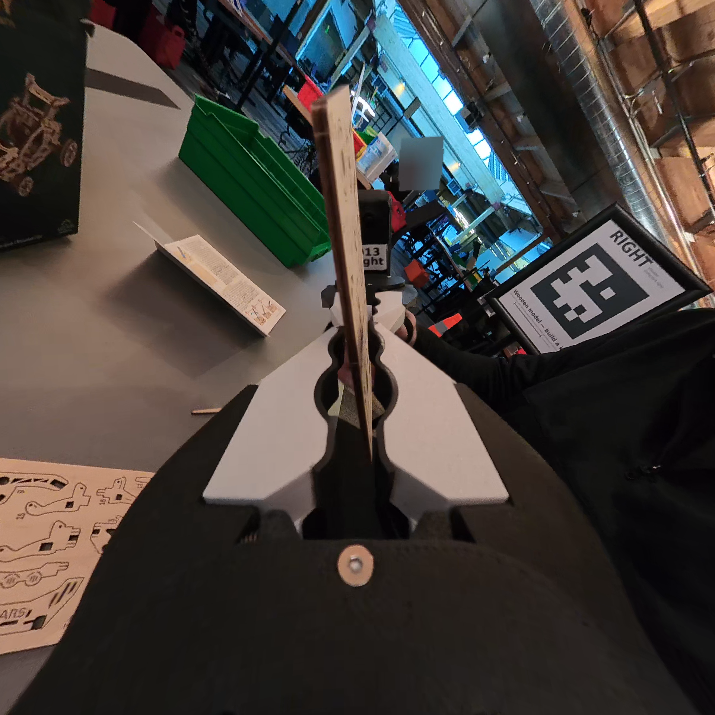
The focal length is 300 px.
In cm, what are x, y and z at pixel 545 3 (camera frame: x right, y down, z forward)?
(167.2, -314.7, 267.0)

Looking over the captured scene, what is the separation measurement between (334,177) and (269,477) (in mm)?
77

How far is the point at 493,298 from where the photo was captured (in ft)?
2.499

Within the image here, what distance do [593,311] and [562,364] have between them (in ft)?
1.151

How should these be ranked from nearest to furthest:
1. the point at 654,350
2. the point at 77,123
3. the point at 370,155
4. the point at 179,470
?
the point at 179,470 < the point at 77,123 < the point at 654,350 < the point at 370,155

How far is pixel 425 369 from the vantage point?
0.332ft

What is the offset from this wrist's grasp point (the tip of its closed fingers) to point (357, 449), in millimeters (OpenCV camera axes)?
(0, 145, 269)

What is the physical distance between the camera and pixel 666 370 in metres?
0.320

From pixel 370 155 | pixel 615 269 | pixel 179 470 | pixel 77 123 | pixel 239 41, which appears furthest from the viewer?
pixel 239 41

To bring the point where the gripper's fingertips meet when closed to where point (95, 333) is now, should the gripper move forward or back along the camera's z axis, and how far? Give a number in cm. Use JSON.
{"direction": "forward", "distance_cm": 10.6}

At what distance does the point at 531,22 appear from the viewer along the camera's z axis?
3081 mm

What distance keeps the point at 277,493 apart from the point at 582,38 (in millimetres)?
4497

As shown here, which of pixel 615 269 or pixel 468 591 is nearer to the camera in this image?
pixel 468 591

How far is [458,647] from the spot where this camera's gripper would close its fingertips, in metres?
0.124

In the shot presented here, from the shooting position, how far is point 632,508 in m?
0.261

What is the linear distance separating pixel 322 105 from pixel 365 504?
1.228 feet

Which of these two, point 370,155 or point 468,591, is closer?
point 468,591

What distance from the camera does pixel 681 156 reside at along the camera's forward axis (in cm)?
309.2

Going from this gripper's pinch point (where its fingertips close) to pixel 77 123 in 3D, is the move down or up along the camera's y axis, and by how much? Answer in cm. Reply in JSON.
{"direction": "up", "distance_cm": 16.9}

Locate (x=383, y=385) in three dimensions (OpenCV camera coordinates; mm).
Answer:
(9, 10, 104)

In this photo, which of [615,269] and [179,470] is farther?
[615,269]

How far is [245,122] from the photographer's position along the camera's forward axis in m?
0.615

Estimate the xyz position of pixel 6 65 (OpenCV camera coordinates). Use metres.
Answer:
(-0.212, -0.176, 0.181)

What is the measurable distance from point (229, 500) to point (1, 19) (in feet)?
0.989

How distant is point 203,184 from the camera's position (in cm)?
54.1

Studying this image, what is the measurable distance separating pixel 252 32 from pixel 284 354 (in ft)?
14.305

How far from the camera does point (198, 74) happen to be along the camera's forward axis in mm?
3141
